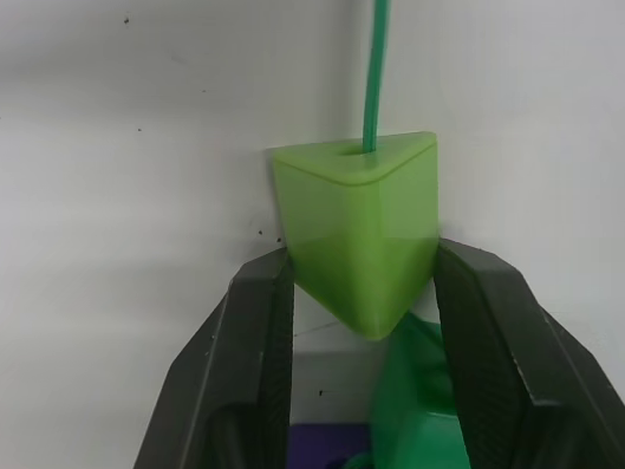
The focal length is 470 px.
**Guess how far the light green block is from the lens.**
about 3 inches

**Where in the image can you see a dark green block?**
(418, 419)

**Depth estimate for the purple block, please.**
about 4 inches

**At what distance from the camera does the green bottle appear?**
green bottle not found

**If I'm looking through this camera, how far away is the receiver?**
not in view

